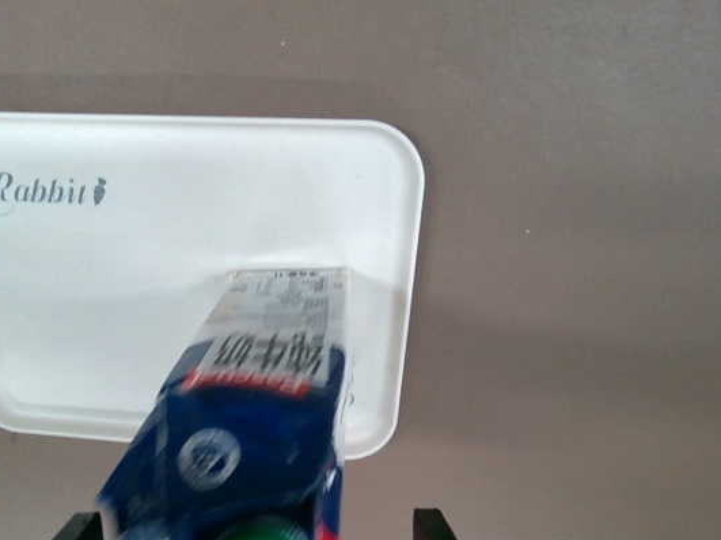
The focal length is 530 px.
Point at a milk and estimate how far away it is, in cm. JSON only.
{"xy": [265, 409], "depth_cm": 17.2}
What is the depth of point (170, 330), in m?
0.349
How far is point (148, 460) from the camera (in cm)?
16.3
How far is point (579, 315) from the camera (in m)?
0.321
